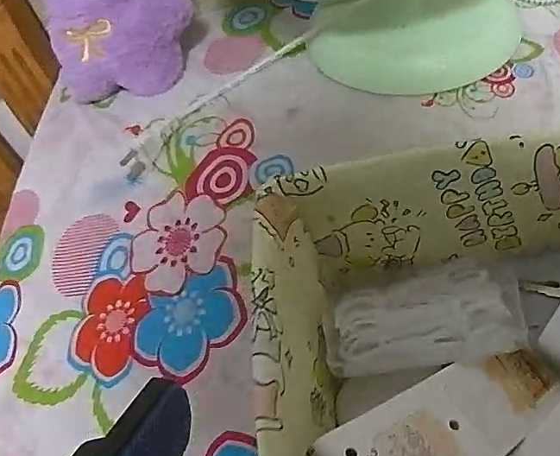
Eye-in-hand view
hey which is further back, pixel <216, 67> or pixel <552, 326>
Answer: pixel <216, 67>
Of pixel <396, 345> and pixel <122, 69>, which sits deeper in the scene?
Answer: pixel <122, 69>
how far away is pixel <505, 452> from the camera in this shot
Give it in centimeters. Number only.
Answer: 17.6
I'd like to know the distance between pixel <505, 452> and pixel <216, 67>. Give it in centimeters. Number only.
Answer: 36.9
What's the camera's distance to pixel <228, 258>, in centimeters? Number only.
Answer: 32.2
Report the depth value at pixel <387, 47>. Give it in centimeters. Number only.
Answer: 36.6
